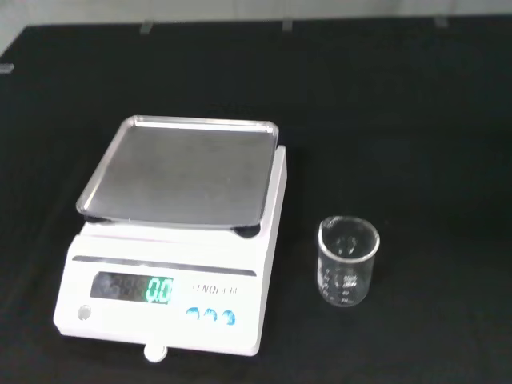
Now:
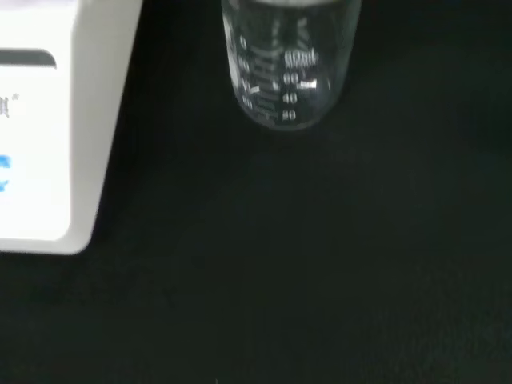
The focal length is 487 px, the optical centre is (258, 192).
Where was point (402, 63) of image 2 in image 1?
[396, 278]
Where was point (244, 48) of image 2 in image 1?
[327, 272]
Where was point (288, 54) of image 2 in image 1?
[345, 276]
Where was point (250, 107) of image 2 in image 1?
[326, 295]
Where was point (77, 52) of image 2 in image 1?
[263, 271]
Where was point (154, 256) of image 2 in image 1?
[284, 360]
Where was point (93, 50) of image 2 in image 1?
[266, 269]
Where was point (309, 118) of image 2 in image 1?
[353, 302]
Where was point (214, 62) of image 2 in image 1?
[308, 272]
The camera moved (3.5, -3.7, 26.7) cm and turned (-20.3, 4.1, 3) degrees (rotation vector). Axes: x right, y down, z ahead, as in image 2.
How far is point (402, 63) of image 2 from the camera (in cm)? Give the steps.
In image 1: (396, 278)
Lens distortion: small
Corrected for the turn = (396, 278) rotated by (20.3, -4.1, -3) degrees = (359, 97)
Shift in x = 359 - 402 = -43 px
Pixels from centre = 359 - 258 = 101 px
Depth = (focal length * move right - pixels from centre * move ahead) / shift = (487 * 3.5 - 101 * 26.7) / (-43) = (1704.5 - 2696.7) / (-43) = -992.2 / (-43) = 23.1 cm
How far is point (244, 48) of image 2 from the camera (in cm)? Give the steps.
In image 1: (327, 272)
Lens distortion: small
Corrected for the turn = (327, 272) rotated by (20.3, -4.1, -3) degrees = (291, 95)
Shift in x = 291 - 244 = 47 px
Pixels from centre = 291 - 258 = 33 px
Depth = (focal length * move right - pixels from centre * move ahead) / shift = (487 * 3.5 - 33 * 26.7) / 47 = (1704.5 - 881.1) / 47 = 823.4 / 47 = 17.5 cm
